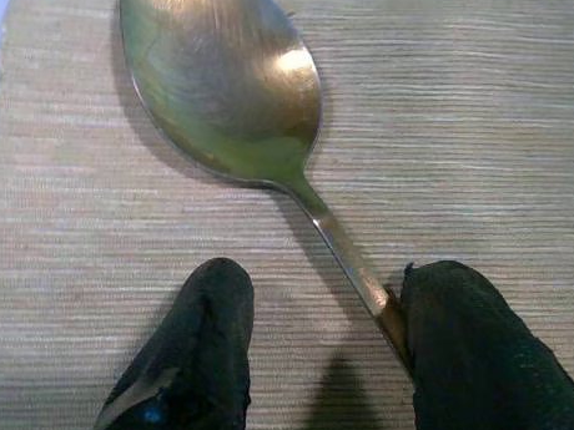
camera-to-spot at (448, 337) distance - 3.2in
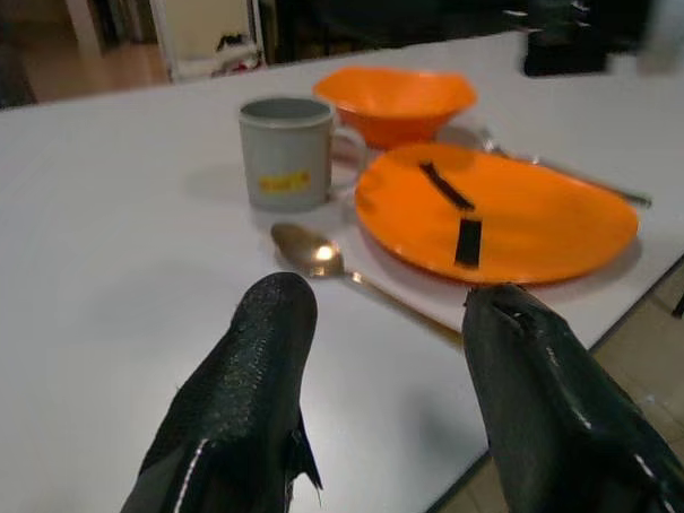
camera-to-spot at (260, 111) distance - 15.6in
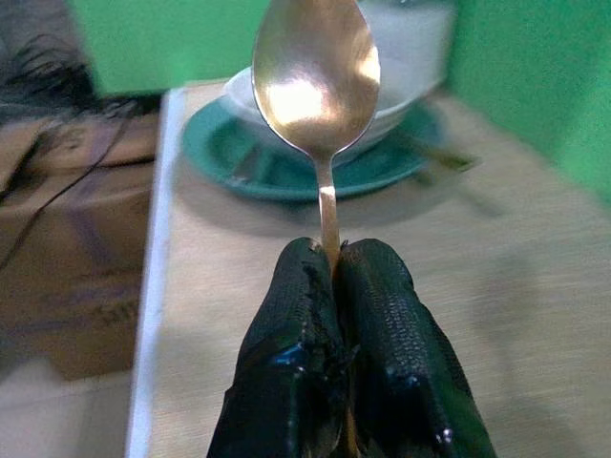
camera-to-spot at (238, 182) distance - 11.2in
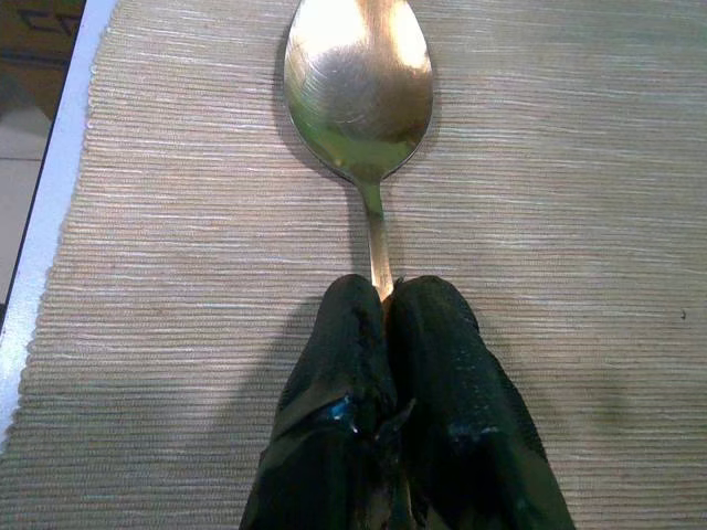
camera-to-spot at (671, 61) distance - 5.4in
